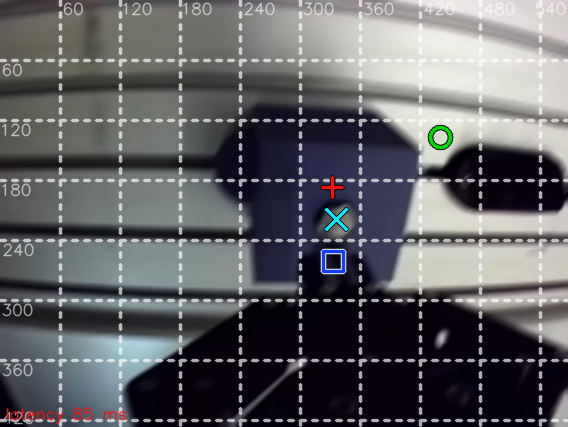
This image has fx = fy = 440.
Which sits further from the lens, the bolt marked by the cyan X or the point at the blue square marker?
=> the bolt marked by the cyan X
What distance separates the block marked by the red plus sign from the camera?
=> roughly 20 cm
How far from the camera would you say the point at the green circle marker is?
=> roughly 27 cm
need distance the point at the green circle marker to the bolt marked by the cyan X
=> roughly 11 cm
